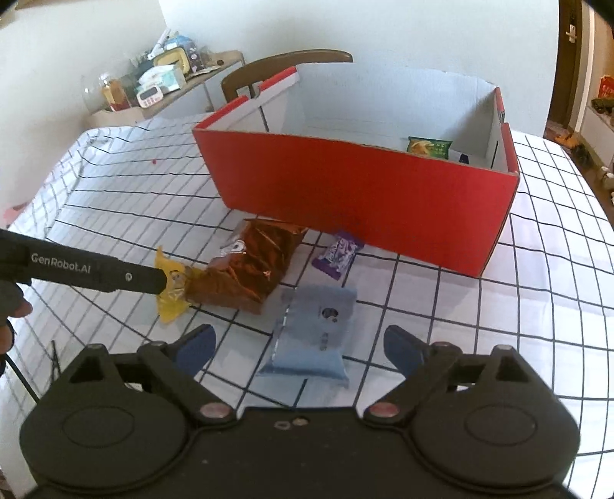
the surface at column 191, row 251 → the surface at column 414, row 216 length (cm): 22.4
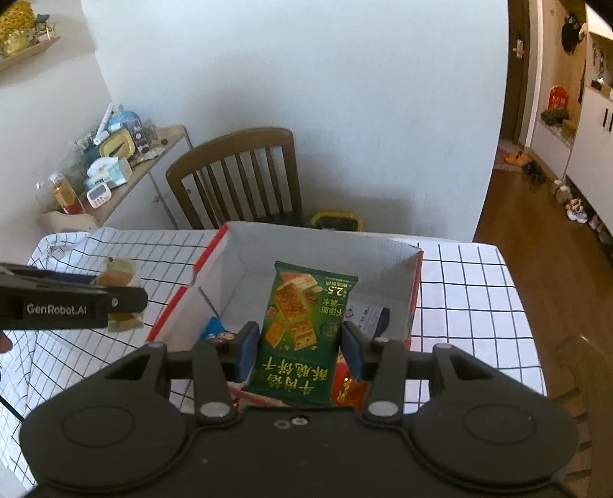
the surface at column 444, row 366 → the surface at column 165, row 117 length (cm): 130.9
